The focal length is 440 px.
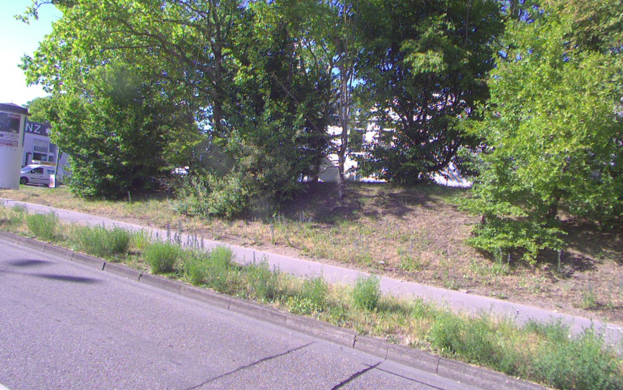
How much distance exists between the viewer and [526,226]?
995 cm

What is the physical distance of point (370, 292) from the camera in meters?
6.17

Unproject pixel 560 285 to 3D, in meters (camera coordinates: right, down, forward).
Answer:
(5.02, 1.75, 8.72)

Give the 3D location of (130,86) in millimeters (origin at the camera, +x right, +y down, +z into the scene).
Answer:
(-6606, -3806, 16073)

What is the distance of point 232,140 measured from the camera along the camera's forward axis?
47.7ft

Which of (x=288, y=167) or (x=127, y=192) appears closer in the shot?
(x=288, y=167)

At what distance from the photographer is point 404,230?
11981 mm

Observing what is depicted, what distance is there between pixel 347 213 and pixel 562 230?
5781 millimetres

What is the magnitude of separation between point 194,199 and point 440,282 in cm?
844

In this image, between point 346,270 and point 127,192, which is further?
point 127,192

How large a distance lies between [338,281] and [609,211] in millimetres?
6299

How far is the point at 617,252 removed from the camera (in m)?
9.64

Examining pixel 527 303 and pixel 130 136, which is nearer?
pixel 527 303

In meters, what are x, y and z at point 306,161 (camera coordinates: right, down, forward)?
(-0.19, -1.10, 15.11)

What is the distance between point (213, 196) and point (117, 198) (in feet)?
17.6

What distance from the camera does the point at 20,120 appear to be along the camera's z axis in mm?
21310

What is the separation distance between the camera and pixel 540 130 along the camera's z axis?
29.4 ft

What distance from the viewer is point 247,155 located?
14683mm

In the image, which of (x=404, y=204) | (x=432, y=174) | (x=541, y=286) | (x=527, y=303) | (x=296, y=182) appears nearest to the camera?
(x=527, y=303)

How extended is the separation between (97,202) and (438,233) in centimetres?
1294

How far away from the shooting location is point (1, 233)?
32.5ft

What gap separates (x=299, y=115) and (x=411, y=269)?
809 centimetres

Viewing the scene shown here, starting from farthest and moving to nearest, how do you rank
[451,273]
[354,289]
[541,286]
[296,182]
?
[296,182] > [451,273] > [541,286] > [354,289]
